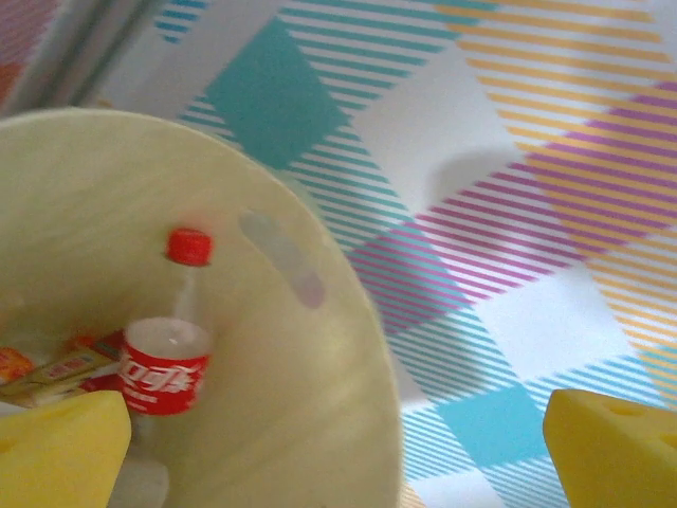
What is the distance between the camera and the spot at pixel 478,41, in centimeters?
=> 25.5 cm
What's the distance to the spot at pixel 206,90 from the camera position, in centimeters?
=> 32.9 cm
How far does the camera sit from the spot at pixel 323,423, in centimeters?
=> 29.0 cm
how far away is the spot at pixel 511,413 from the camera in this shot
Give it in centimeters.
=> 37.2 cm
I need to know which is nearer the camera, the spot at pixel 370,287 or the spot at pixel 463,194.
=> The spot at pixel 463,194
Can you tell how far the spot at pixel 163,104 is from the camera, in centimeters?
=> 34.8 cm
